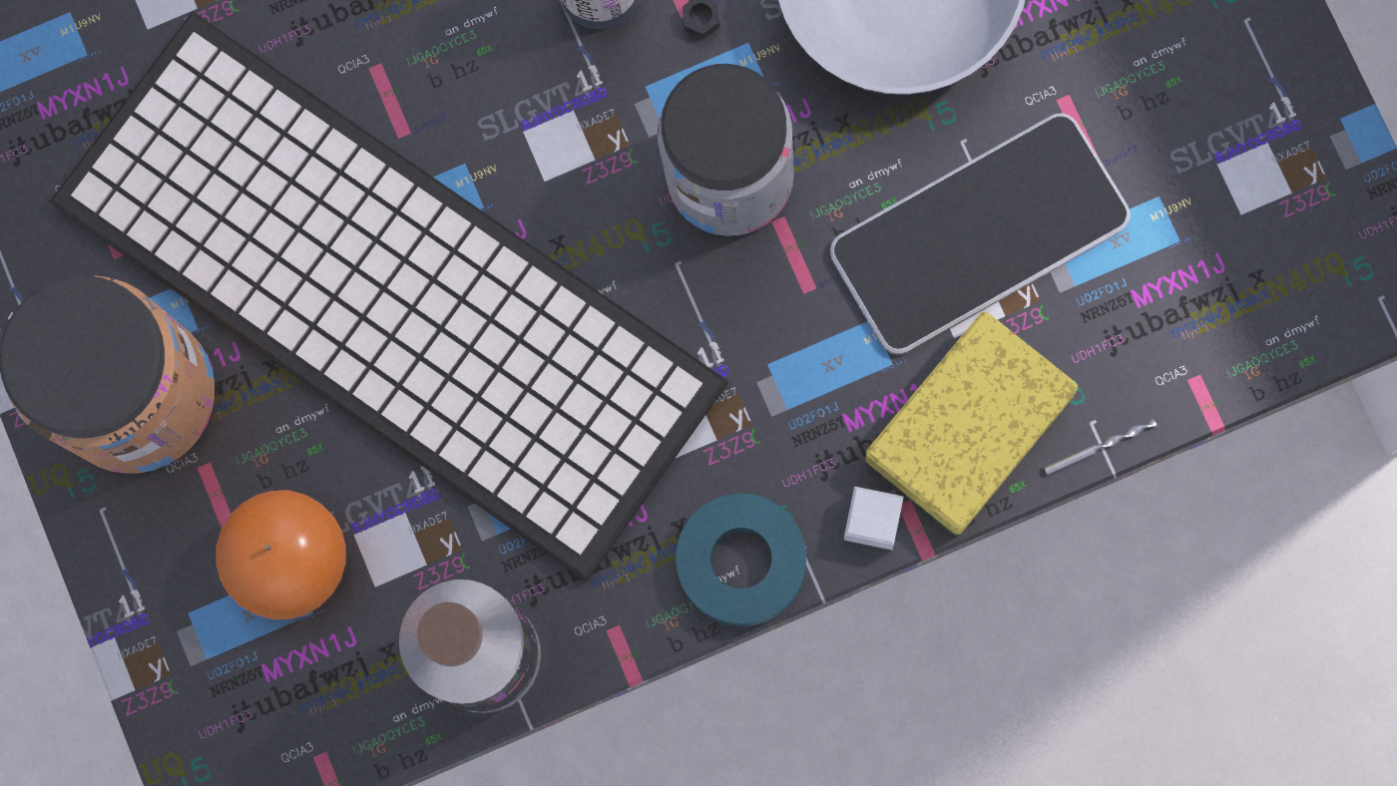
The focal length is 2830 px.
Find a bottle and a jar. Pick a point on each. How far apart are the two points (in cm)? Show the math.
Bottle: at (469, 646), depth ~ 135.0 cm
Jar: at (726, 149), depth ~ 142.0 cm
Gap across the image ~ 27.3 cm
Depth gap = 142.0 - 135.0 = 7.0 cm
Total distance = sqrt(gap across the image**2 + depth gap**2) = sqrt(27.3**2 + 7.0**2) = 28.2 cm
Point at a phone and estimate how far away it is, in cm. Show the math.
Location: (979, 233)
Edges: (857, 303), (1102, 164)
Size in the image = sqrt((1102 - 857)**2 + (303 - 164)**2) = 282 px
Actual size ~ 15.1 cm
Distance = focal length * actual size / size in the image = 2830 * 15.1 / 282 = 151.5 cm
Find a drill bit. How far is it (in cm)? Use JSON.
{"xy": [1095, 448], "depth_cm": 149.4}
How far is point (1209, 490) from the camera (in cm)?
219.2
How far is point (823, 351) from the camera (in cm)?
151.3
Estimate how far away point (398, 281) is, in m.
1.512
